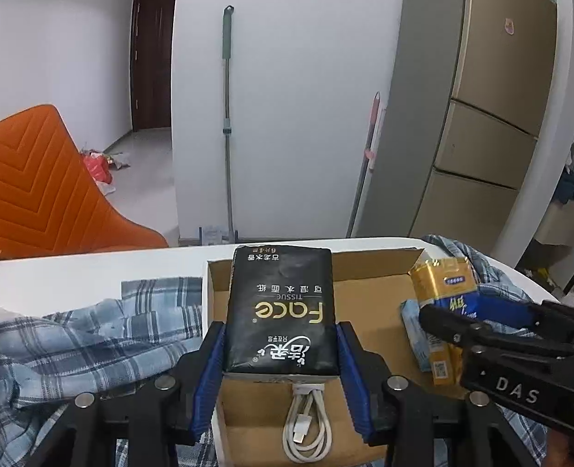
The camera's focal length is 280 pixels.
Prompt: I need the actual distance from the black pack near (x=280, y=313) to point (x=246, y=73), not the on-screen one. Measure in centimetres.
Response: 116.9

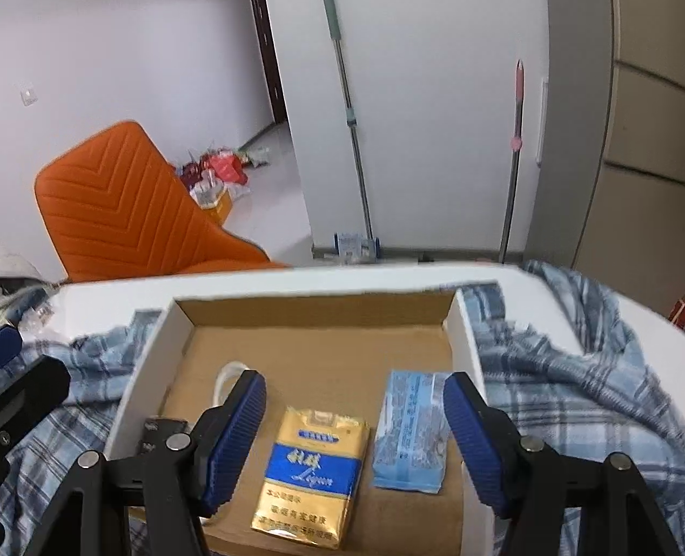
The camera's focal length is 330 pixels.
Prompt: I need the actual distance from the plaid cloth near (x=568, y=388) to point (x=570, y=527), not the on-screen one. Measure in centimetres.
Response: 9.6

